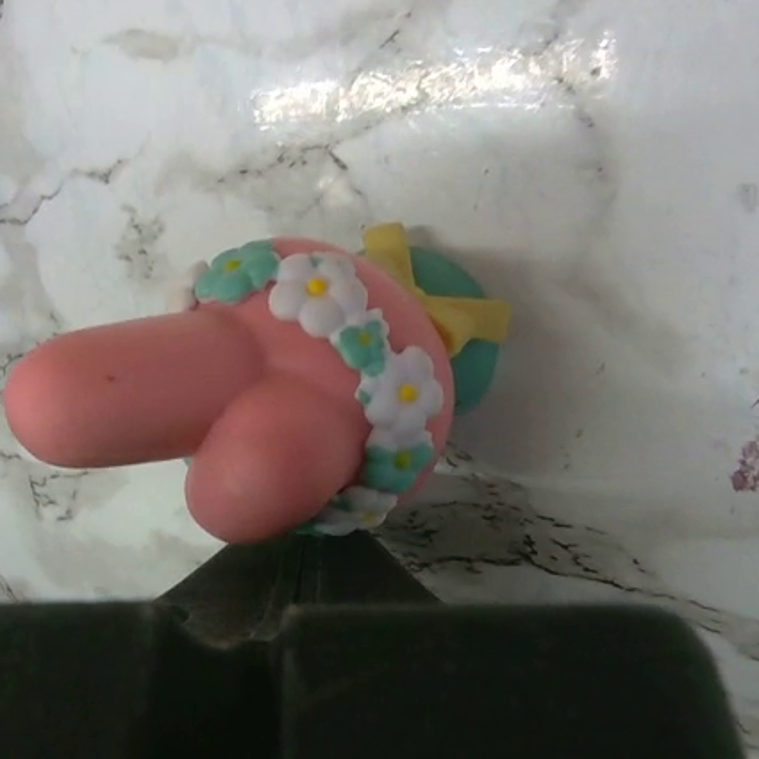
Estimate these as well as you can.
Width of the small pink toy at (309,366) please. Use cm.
3.7 centimetres
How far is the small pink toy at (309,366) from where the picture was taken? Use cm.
8.3 centimetres
